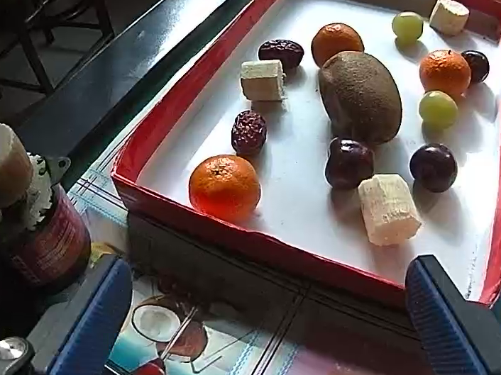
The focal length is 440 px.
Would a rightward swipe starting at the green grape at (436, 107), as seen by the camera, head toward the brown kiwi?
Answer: no
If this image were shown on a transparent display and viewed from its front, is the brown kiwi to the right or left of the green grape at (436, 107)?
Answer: left
